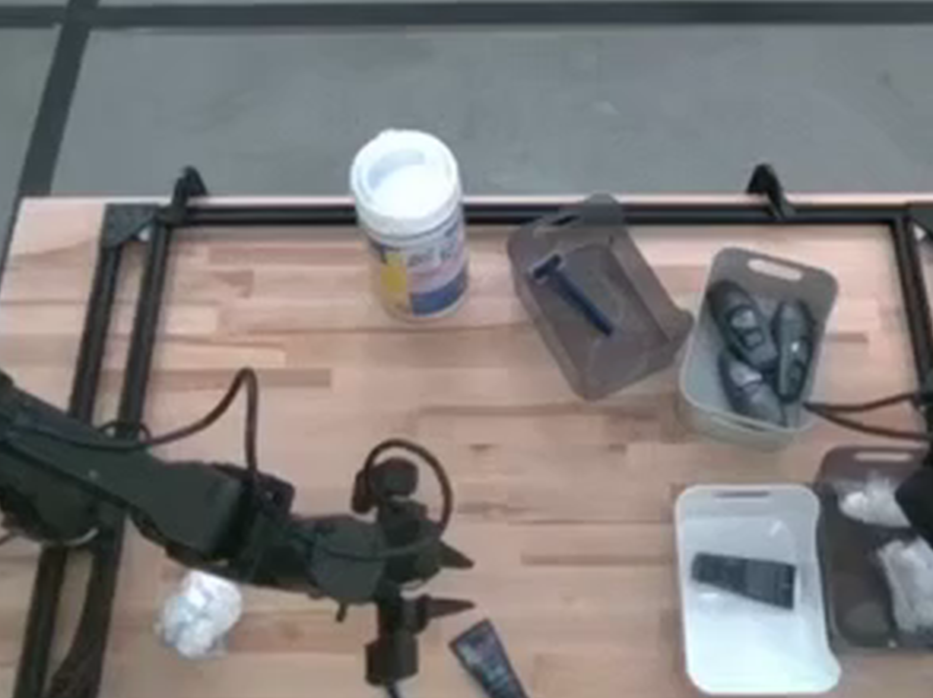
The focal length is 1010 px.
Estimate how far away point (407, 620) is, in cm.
82.3
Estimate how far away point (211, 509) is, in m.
0.749
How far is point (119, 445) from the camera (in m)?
0.724
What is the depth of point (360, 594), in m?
0.821
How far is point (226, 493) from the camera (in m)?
0.757
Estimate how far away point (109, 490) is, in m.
0.716
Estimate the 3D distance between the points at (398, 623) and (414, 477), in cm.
12.5
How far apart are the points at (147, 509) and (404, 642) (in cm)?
22.5
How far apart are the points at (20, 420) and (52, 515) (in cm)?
23.3
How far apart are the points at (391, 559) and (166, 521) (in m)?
0.172
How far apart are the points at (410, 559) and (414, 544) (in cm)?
1.2
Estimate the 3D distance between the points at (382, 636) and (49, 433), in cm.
29.8
